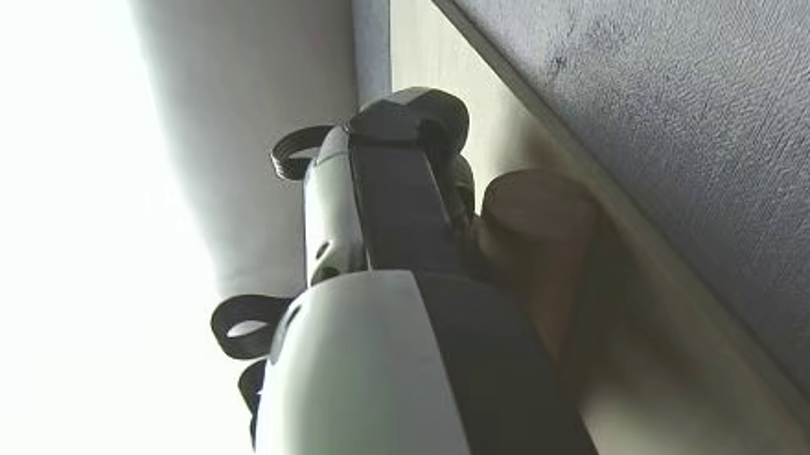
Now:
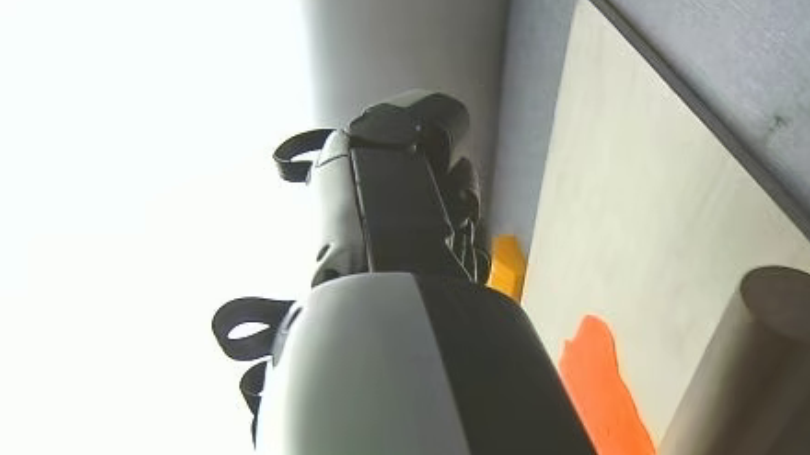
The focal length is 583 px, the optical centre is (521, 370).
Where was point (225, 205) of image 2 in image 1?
[79, 212]
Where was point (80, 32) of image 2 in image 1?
out of view
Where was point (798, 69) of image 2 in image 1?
[564, 5]
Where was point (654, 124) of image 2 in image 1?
[463, 83]
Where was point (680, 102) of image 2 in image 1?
[478, 56]
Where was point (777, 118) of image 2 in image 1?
[557, 60]
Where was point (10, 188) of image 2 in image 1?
out of view
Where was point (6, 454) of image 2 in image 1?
out of view
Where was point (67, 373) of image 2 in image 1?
out of view
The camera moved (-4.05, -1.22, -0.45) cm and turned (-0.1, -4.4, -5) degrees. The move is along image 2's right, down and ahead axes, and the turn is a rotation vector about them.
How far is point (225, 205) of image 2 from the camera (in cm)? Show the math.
In image 1: (79, 212)
Lens distortion: too large to triangulate
Depth by eye ≈ 34.4 cm
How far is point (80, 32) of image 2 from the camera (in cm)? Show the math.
In image 1: out of view, so can't triangulate
Depth by eye ≈ 26.2 cm
